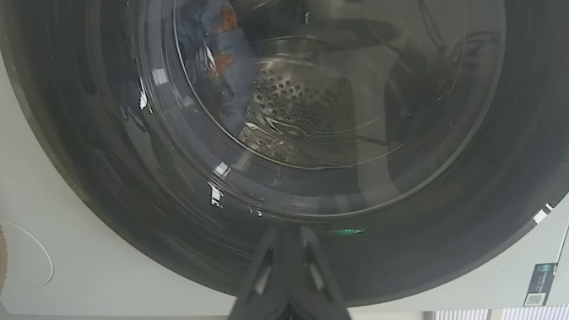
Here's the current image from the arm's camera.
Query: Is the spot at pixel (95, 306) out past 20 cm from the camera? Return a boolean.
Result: true
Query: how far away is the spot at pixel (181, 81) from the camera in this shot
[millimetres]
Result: 383 mm
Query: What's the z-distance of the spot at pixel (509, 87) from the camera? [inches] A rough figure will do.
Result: 13 in
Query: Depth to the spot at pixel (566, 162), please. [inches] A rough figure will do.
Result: 13 in
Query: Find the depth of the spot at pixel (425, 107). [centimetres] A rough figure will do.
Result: 37 cm
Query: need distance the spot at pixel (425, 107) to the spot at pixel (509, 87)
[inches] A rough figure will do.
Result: 3 in
